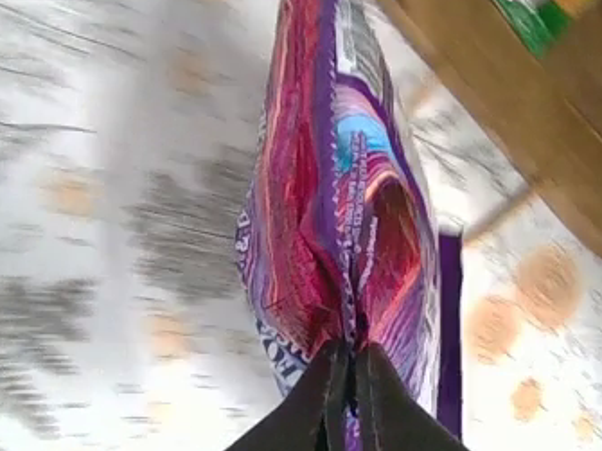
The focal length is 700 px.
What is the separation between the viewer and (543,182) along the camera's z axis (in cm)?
32.7

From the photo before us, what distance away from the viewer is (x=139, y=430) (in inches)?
9.63

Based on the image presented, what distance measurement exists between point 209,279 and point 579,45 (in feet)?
0.732

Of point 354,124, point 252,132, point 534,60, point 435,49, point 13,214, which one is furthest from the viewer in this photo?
point 534,60

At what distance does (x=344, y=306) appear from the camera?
13.1 cm

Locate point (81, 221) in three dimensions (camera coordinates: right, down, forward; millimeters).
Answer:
(-74, -1, 247)

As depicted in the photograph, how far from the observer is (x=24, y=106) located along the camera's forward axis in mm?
245

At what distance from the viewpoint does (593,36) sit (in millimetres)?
351

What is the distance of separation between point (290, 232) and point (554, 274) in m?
0.227

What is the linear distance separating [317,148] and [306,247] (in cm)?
2.0

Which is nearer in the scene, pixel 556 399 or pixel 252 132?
pixel 252 132

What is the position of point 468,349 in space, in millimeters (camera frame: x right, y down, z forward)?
(74, 55, 301)

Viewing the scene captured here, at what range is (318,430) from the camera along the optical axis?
9.6 centimetres

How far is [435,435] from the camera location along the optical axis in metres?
0.091

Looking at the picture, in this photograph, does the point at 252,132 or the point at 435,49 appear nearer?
the point at 252,132

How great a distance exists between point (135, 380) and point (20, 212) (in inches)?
2.67

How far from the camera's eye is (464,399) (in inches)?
11.72

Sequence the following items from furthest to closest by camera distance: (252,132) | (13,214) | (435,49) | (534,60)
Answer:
(534,60) > (435,49) > (252,132) > (13,214)

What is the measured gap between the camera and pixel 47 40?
250mm

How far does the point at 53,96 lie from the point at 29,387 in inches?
3.85

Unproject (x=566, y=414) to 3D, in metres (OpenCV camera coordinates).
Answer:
(0.127, 0.090, 0.319)

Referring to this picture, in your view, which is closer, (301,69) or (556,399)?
(301,69)

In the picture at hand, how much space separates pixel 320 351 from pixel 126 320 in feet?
0.424
